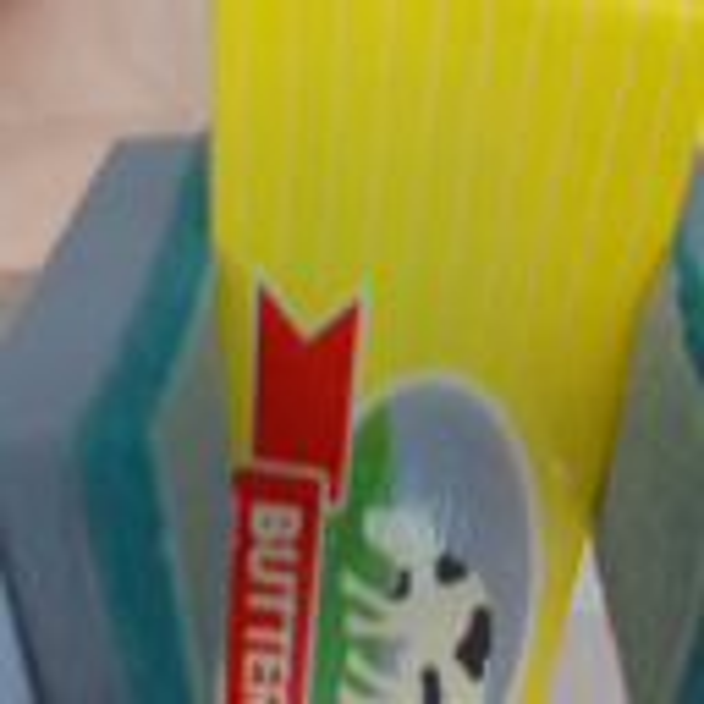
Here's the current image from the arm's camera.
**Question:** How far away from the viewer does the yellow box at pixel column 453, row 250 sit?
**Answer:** About 0.063 metres.

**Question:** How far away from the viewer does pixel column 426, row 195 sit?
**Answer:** About 0.061 metres.

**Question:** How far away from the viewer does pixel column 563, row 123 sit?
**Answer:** About 0.059 metres.

